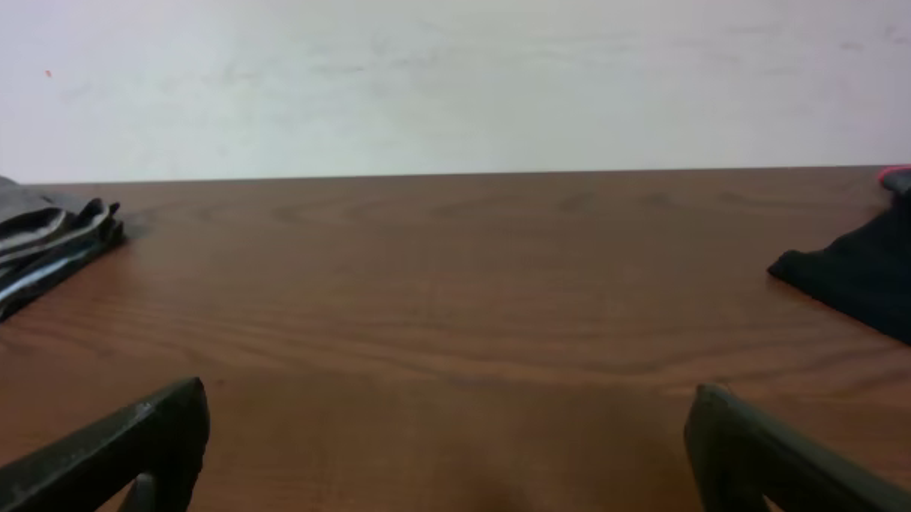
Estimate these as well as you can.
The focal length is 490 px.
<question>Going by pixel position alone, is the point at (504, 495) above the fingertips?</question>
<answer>No.</answer>
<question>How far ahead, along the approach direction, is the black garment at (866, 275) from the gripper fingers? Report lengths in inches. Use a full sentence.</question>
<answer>Moving straight along its axis, the tool tip reaches the level of the black garment at (866, 275) after 9.8 inches.</answer>
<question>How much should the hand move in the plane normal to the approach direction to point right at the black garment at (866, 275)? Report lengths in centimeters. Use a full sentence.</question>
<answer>To center the black garment at (866, 275) on the tool axis, the gripper moves 31.3 centimeters to the right and 10.1 centimeters down.</answer>
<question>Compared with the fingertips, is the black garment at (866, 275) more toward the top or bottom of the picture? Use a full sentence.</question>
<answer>The black garment at (866, 275) is nearer the top of the picture than the fingertips.</answer>
